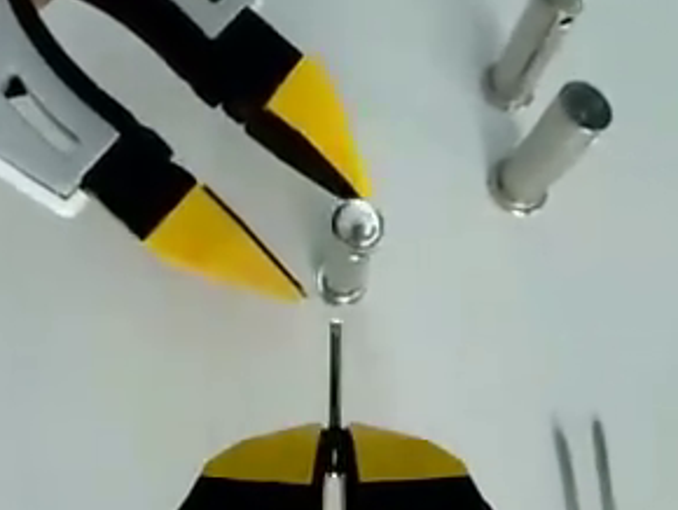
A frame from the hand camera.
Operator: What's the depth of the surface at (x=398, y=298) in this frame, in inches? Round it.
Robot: 7 inches
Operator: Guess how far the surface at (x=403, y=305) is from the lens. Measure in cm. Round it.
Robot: 18 centimetres
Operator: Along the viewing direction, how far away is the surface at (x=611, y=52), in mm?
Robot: 225 millimetres
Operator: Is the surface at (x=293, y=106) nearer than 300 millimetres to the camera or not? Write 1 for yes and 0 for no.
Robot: 1
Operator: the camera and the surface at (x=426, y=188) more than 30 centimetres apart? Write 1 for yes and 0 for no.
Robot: 0
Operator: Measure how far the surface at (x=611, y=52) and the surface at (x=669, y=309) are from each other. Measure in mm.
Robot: 140 millimetres
